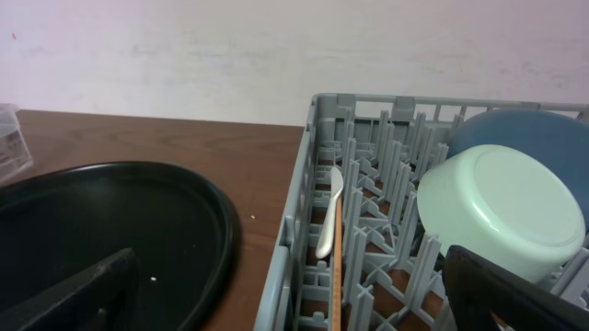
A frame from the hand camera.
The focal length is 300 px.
Getting the TCP in line with the chopstick takes 1.5 inches right and 5.5 inches down.
To line the gripper up with the round black tray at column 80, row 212, it needs to move 10.6 inches left.
In the gripper's forward direction, the gap from the tips to the round black tray measures 9.6 inches.
